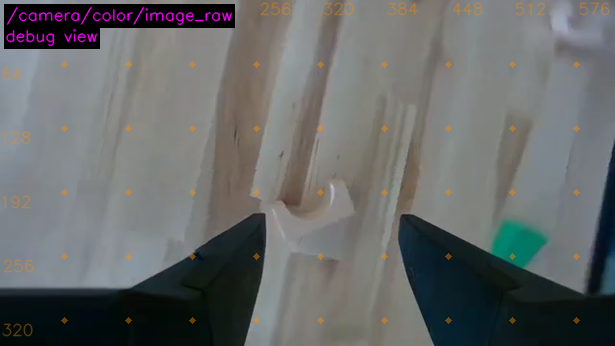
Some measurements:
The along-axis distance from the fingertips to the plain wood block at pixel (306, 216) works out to 0.152 meters.
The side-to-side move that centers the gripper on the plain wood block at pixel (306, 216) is 0.013 meters to the left.
